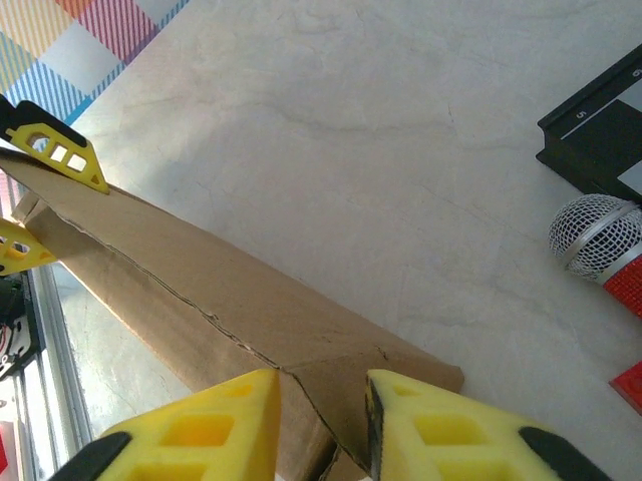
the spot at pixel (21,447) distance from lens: 41.2 cm.
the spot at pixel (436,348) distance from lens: 27.2 cm.
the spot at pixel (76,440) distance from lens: 38.4 cm.
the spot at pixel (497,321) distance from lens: 26.1 cm.
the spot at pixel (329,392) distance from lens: 10.2 cm.
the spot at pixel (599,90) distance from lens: 24.7 cm.
